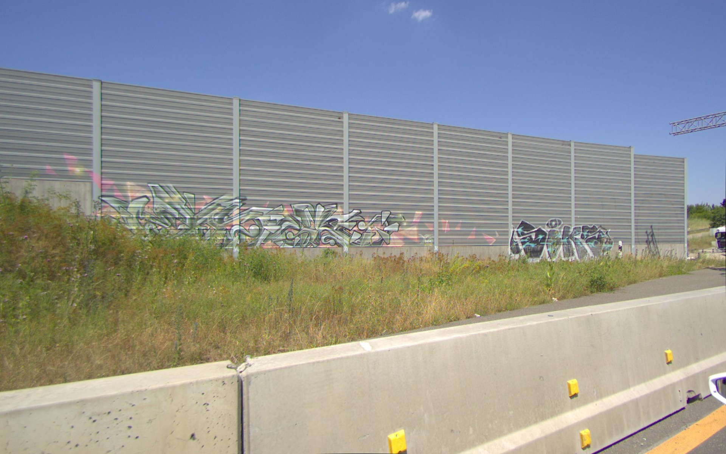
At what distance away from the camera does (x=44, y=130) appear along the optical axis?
10.8 metres

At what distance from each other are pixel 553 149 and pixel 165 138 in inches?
668

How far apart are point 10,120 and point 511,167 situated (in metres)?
18.1

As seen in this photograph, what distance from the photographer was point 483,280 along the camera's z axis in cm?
939

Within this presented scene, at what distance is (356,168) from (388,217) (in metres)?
2.24

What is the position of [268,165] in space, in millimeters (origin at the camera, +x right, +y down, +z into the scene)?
(-3458, -2186, 13187)

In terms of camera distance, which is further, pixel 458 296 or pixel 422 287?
pixel 422 287

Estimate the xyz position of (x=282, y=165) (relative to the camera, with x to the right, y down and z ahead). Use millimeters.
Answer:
(-2994, -2231, 13426)

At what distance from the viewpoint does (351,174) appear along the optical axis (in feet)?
47.2

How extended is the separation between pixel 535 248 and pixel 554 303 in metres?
10.6

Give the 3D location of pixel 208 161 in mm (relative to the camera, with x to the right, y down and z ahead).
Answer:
(-5270, -2190, 12446)

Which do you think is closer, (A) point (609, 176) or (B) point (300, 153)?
(B) point (300, 153)

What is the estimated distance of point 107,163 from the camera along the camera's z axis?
11.4m

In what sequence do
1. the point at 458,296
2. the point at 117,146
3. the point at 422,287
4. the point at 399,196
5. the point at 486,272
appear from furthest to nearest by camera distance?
the point at 399,196 → the point at 117,146 → the point at 486,272 → the point at 422,287 → the point at 458,296

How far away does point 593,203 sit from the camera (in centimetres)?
1920

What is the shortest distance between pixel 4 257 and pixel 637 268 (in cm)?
1792

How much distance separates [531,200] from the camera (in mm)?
17847

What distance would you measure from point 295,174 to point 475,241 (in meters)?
8.37

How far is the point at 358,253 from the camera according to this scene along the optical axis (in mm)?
14473

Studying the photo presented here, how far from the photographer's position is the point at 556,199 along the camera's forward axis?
18424mm

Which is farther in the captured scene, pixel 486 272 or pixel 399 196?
pixel 399 196

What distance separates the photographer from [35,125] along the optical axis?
10708 mm

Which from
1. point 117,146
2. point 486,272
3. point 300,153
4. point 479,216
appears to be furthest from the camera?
point 479,216
